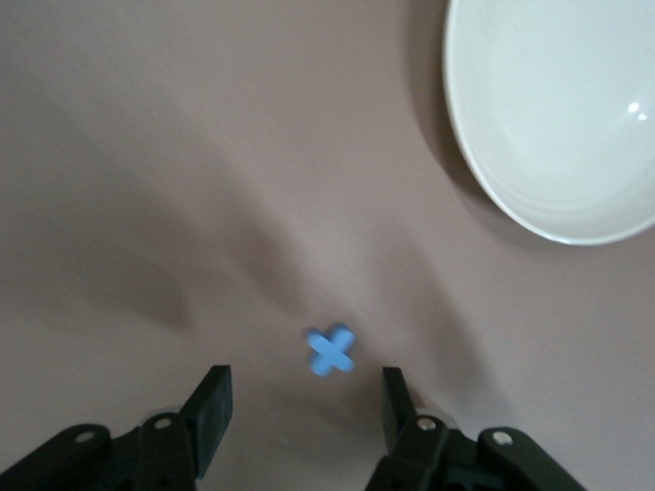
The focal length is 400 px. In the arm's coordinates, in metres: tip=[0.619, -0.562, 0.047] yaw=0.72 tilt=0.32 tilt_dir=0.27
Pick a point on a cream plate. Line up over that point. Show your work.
Cream plate: at (551, 77)
Spot straight below the gripper: (282, 343)
Error right in the image ≈ 0.159 m
Error up in the image ≈ 0.140 m
Image right, in the arm's axes = (cos(yaw), sin(yaw)) = (cos(0.72), sin(0.72)) = (0.752, 0.659)
Image up, in the arm's axes = (-sin(yaw), cos(yaw)) = (-0.659, 0.752)
Move = error right * image right + error up * image up = 0.159 * (0.752, 0.659) + 0.140 * (-0.659, 0.752) = (0.027, 0.210) m
New position = tip + move = (0.619, -0.562) + (0.027, 0.210) = (0.646, -0.352) m
Distance to move = sqrt(0.027^2 + 0.210^2) = 0.212 m
Lined up already (within 0.02 m)? 0.212 >= 0.02, so no
